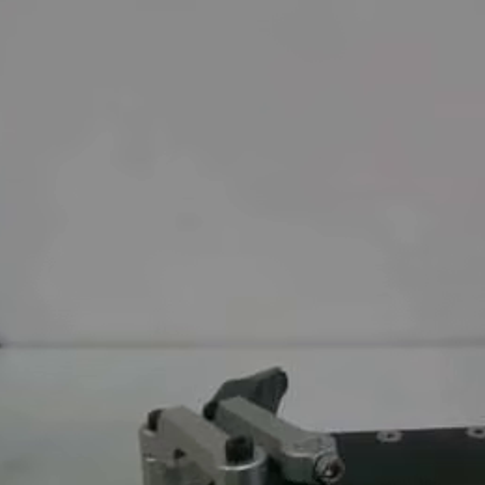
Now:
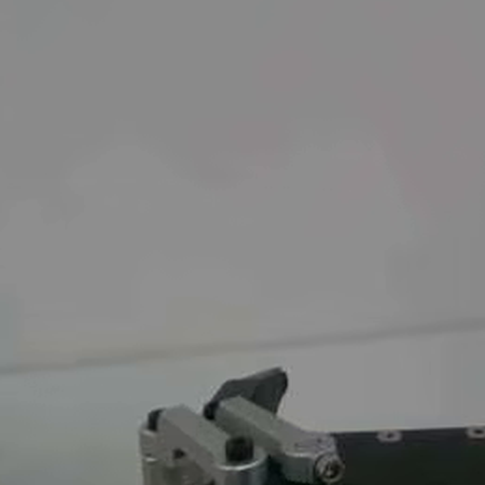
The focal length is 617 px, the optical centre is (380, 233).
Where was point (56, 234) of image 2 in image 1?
[96, 214]
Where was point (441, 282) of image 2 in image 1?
[470, 293]
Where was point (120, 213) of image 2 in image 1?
[158, 199]
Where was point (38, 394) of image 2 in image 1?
[63, 369]
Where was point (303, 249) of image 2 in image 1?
[333, 248]
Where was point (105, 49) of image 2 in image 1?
[158, 37]
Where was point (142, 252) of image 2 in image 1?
[176, 239]
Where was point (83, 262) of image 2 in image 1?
[118, 244]
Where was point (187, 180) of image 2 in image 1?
[226, 170]
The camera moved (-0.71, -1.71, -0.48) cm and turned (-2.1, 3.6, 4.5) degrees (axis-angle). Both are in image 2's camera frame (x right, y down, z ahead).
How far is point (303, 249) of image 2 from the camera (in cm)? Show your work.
In image 1: (333, 248)
Lens distortion: small
Corrected for the turn = (333, 248) rotated by (2.1, -3.6, -4.5) degrees = (294, 231)
Disparity in y = 231 − 249 = -18 px
Pixels from centre = 231 − 233 = -2 px
Depth = (focal length × move down − pixels from centre × move ahead) / disparity = (617 × (-1.71) − (-2) × (-0.48)) / (-18) = (-1055.07 − 0.96) / (-18) = -1056.03 / (-18) = 58.7 cm
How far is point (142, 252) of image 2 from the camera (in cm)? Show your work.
In image 1: (176, 239)
Lens distortion: small
Corrected for the turn = (176, 239) rotated by (2.1, -3.6, -4.5) degrees = (132, 234)
Disparity in y = 234 − 252 = -18 px
Pixels from centre = 234 − 233 = 1 px
Depth = (focal length × move down − pixels from centre × move ahead) / disparity = (617 × (-1.71) − 1 × (-0.48)) / (-18) = (-1055.07 − (-0.48)) / (-18) = -1054.59 / (-18) = 58.6 cm
